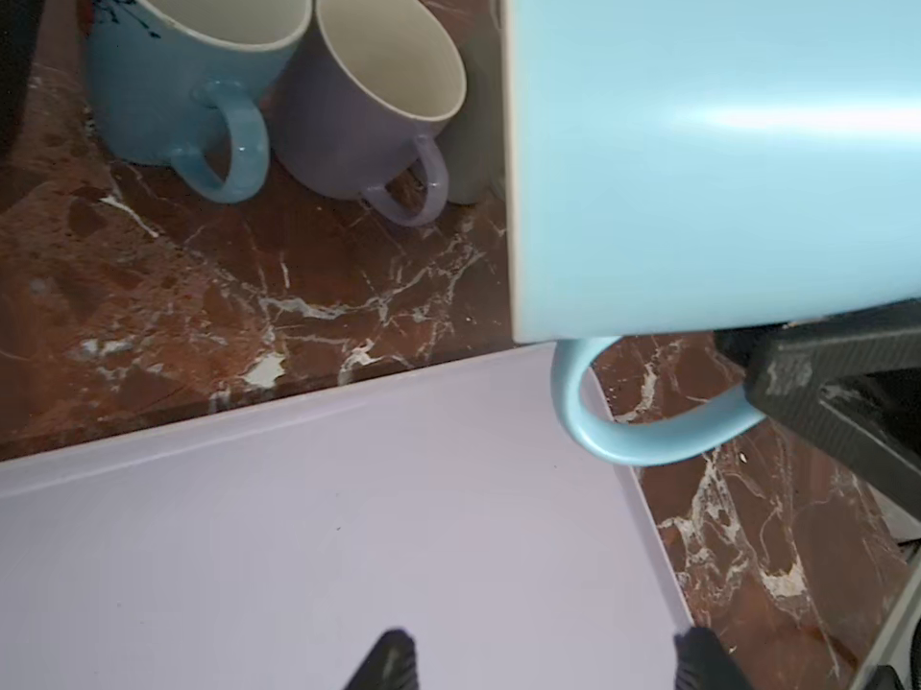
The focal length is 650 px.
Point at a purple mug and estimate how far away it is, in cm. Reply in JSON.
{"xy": [375, 103], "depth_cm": 31.3}
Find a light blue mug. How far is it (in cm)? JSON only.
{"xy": [836, 59], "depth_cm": 9.2}
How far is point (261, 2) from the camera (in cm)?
29.5
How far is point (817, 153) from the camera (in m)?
0.095
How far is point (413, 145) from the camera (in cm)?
34.1
